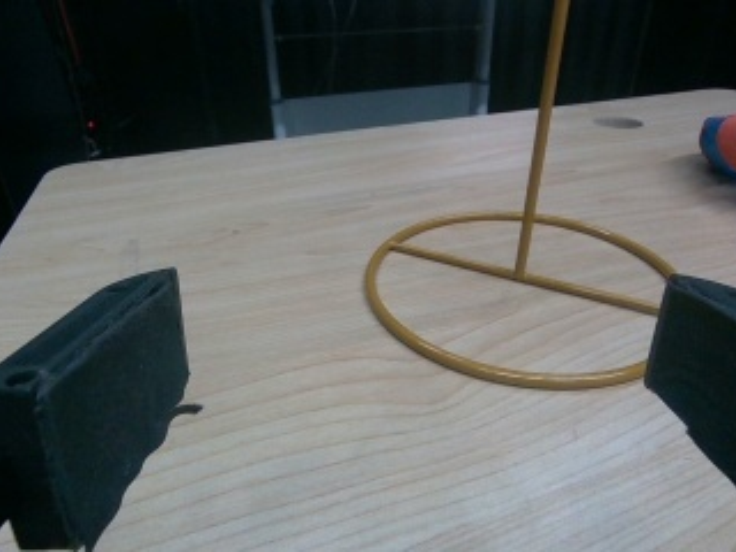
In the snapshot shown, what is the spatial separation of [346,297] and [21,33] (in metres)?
1.258

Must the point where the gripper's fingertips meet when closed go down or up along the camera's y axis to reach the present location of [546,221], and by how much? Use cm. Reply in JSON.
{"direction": "up", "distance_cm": 4.2}

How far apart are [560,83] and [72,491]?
2.741 m

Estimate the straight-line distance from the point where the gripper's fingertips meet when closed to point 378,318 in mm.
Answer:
125

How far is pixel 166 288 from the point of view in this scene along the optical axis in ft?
0.277

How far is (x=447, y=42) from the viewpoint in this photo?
1909 mm

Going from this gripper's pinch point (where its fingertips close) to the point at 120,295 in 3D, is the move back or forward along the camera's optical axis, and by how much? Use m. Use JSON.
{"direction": "back", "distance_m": 0.034}

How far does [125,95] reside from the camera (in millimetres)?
1708

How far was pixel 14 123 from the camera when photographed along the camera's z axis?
3.870 ft

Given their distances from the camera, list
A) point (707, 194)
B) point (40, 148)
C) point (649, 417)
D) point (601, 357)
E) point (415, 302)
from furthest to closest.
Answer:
1. point (40, 148)
2. point (707, 194)
3. point (415, 302)
4. point (601, 357)
5. point (649, 417)

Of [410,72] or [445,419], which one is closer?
[445,419]

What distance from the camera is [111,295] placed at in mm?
80

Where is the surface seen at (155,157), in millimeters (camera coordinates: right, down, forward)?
(-202, -113, 475)

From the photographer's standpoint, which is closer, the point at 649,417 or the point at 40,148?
the point at 649,417

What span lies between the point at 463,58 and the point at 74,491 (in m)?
2.132

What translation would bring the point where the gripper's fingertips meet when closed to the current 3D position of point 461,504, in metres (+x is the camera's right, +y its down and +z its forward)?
(0.019, 0.063, 0.040)

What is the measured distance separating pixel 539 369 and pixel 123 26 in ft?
5.873

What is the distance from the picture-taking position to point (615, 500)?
0.501 ft

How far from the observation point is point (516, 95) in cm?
238.5

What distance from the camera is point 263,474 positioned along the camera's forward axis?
16.5 centimetres

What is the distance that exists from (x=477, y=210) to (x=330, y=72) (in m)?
1.656

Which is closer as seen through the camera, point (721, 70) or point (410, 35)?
point (721, 70)

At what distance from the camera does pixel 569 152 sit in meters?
0.442

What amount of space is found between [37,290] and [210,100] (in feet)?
4.675

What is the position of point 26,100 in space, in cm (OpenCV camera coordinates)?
(-80.4, -41.4, 117.1)

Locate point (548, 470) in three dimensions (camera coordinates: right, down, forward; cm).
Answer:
(5.9, 6.4, 16.3)

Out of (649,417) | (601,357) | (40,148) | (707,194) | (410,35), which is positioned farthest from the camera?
(410,35)
